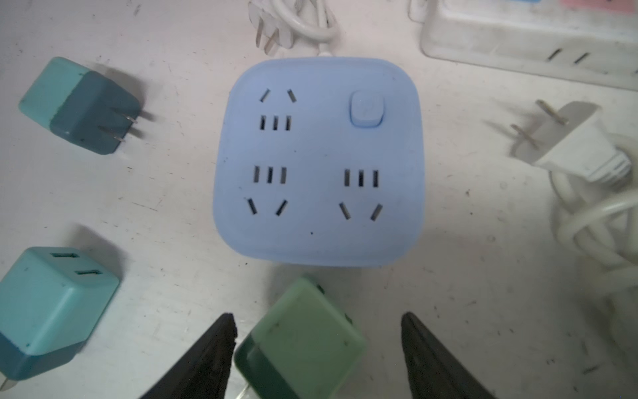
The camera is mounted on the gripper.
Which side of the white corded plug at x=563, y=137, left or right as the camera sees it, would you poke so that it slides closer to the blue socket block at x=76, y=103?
right
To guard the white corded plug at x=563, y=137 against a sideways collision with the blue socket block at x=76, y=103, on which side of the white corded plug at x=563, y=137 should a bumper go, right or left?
left
